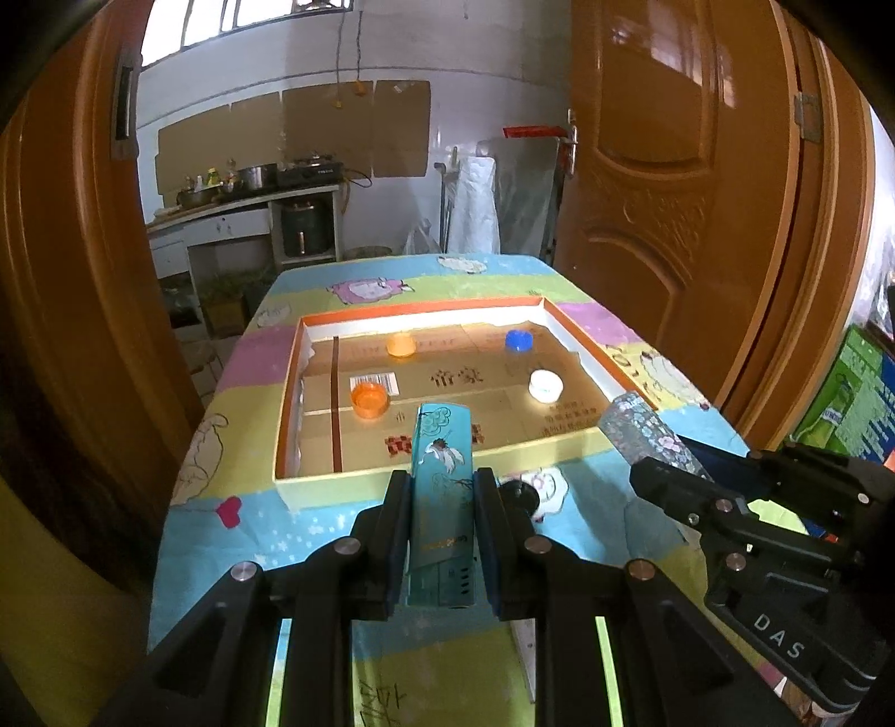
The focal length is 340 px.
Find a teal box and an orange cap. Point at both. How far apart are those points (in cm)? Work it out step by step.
Teal box: pixel (442, 435), depth ≈ 13.0 cm
Orange cap: pixel (368, 397), depth ≈ 27.6 cm
Offset in the image plane ≈ 6.2 cm
Depth offset = 27.6 − 13.0 = 14.6 cm
Distance = √(offset in the image plane² + depth offset²) = √(6.2² + 14.6²) = 15.9 cm
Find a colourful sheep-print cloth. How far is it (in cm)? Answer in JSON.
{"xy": [433, 667], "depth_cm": 13.3}
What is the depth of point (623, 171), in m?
0.674
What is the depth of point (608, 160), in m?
0.720
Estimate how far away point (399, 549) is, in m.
0.084
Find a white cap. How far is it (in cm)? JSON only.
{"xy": [545, 385], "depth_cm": 29.5}
